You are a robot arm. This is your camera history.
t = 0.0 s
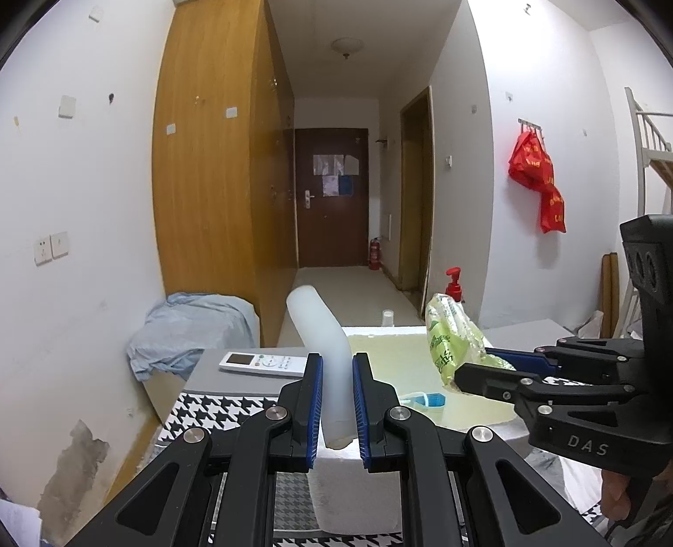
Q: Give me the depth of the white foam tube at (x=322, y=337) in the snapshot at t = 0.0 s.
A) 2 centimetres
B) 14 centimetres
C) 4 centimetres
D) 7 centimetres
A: B
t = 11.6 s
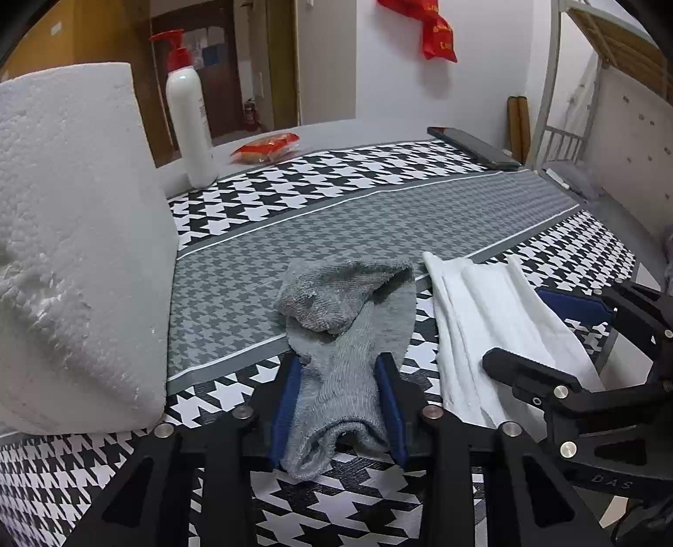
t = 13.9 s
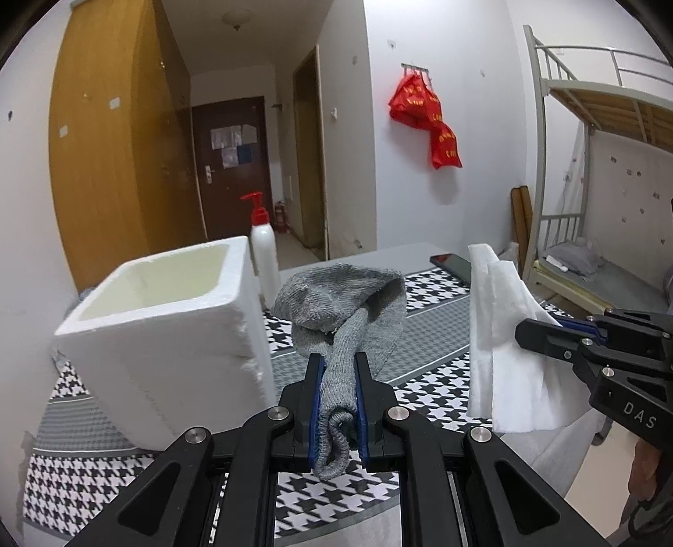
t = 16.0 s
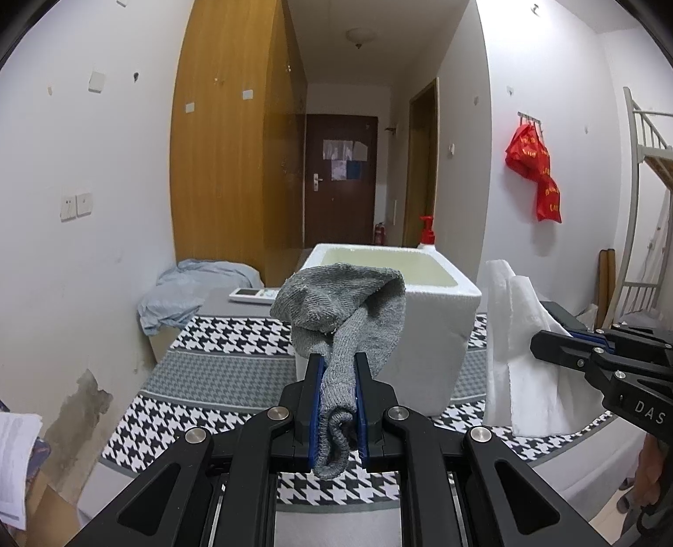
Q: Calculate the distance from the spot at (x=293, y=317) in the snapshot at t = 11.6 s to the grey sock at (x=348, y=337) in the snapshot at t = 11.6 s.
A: 3 centimetres
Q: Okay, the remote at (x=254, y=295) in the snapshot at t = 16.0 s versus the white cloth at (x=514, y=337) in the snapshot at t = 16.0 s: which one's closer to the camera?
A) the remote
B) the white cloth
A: B
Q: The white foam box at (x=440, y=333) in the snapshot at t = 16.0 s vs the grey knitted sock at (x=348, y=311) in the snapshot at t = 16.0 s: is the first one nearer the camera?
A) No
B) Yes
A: A
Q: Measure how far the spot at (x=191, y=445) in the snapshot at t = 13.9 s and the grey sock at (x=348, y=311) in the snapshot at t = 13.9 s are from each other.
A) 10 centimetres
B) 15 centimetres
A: A
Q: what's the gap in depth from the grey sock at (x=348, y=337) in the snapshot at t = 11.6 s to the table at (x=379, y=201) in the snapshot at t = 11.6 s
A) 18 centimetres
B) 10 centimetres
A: B
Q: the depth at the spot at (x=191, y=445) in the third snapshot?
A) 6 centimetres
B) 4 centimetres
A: A
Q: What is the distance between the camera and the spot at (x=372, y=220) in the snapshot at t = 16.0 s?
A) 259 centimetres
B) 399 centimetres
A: B
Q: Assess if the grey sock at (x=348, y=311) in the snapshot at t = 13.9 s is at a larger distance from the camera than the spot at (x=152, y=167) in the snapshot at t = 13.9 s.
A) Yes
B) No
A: B
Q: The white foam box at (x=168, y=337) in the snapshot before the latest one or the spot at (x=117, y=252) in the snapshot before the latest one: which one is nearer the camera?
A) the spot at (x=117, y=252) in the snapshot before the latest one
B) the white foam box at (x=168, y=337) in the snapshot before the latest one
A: B
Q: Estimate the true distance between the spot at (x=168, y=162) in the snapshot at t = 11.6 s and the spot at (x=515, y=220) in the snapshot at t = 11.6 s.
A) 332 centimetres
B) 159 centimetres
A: A
